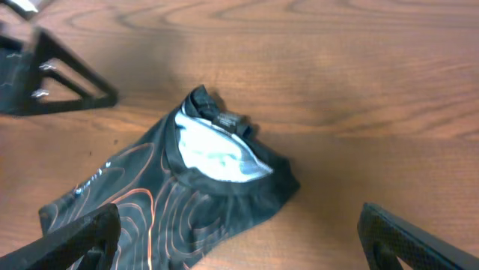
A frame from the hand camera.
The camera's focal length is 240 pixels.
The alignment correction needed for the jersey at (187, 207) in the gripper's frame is 5.7 centimeters left and 11.7 centimeters down.
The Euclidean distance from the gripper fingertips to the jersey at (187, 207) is 19.3 centimeters.
